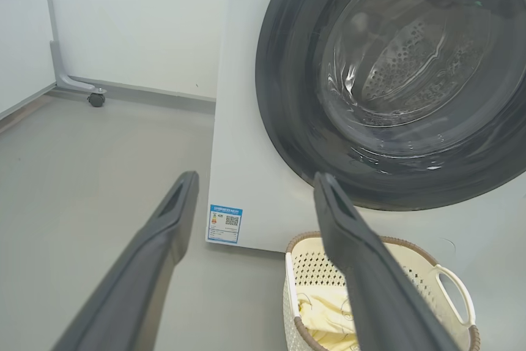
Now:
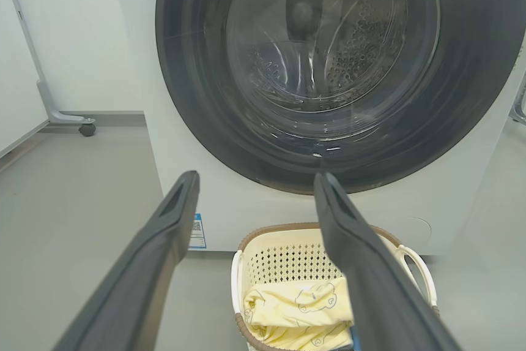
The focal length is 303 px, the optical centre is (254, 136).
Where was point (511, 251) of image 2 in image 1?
[511, 276]
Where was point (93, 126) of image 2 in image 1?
[103, 97]
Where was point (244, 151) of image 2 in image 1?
[313, 157]
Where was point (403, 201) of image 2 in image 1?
[439, 222]
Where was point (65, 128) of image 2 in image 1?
[72, 94]
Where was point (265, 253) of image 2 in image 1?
[308, 257]
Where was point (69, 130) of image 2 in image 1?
[76, 97]
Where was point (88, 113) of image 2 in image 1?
[98, 82]
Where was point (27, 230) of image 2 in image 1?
[38, 201]
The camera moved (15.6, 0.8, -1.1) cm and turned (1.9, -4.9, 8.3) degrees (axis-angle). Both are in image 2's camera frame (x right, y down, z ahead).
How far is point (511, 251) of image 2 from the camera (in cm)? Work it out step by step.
Match in image 1: (511, 276)
Lens distortion: too large to triangulate
Depth: about 65.3 cm
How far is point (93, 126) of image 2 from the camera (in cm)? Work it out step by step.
Match in image 1: (103, 97)
Lens distortion: small
With the camera's turn undone = (103, 97) rotated by (-1.9, 4.9, -8.3) degrees = (131, 128)
Shift in x = 131 - 93 = 38 px
Pixels from centre = 131 - 254 = -123 px
Depth = (focal length * move right - pixels from centre * move ahead) / shift = (303 * 15.6 - (-123) * (-1.1)) / 38 = (4726.8 - 135.3) / 38 = 4591.5 / 38 = 120.8 cm
